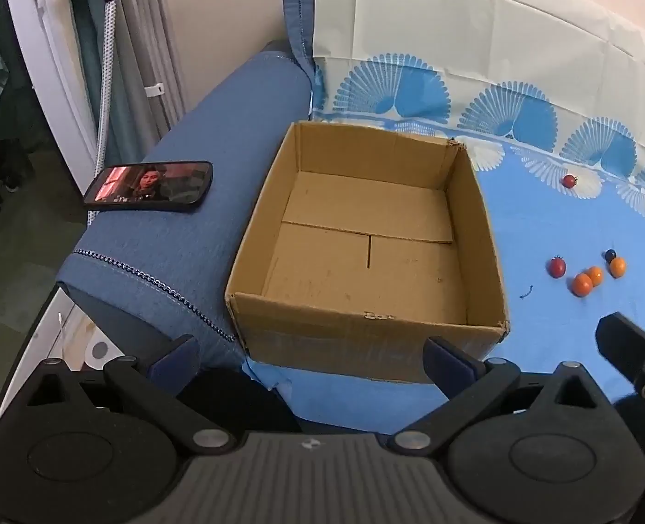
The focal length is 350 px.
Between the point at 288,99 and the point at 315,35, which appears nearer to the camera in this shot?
the point at 288,99

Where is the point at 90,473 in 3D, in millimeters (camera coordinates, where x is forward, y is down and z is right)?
(42, 38, -41)

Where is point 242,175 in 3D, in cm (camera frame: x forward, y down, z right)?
(42.8, -11.3, -10.3)

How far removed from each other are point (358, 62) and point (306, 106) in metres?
0.16

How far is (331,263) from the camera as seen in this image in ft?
1.56

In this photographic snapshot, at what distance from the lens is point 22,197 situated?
3.386ft

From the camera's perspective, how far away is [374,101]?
28.36 inches

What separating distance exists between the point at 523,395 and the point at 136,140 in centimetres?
99.1

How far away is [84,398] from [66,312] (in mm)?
1152

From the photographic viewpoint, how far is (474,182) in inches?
17.60

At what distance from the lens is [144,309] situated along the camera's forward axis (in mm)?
283

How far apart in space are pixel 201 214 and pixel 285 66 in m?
0.48

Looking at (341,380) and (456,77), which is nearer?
(341,380)

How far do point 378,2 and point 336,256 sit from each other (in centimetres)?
56.2

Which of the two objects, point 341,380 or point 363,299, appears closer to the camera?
point 341,380

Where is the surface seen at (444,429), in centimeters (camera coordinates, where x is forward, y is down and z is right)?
(6.3, 3.6, 2.6)

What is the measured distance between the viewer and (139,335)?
0.31 meters

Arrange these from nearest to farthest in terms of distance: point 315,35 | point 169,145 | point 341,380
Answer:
point 341,380
point 169,145
point 315,35

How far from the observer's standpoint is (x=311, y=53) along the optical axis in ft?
2.21

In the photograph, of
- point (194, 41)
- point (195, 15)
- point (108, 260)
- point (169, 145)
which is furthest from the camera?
point (194, 41)

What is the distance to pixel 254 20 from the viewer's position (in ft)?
2.60

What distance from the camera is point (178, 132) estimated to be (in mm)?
453

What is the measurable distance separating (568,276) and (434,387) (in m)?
0.33
